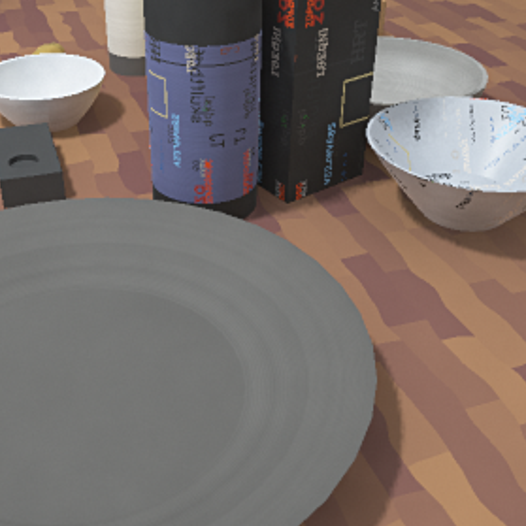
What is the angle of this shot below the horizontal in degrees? 34 degrees.
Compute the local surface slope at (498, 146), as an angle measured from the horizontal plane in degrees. 52 degrees.
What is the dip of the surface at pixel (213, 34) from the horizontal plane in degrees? 90 degrees.
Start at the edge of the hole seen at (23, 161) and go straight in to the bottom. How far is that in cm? 0.4 centimeters.
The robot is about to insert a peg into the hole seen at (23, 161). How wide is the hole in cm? 1.7 centimeters.
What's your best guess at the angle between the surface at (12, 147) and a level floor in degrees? 2 degrees.
